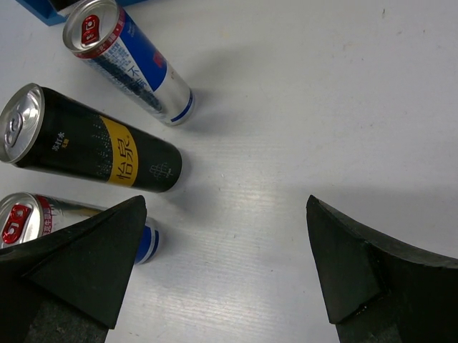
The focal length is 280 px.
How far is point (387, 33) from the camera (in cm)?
27.2
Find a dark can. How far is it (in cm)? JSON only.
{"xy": [54, 135], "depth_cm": 17.9}
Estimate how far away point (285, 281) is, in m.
0.243
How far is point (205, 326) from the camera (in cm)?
25.5
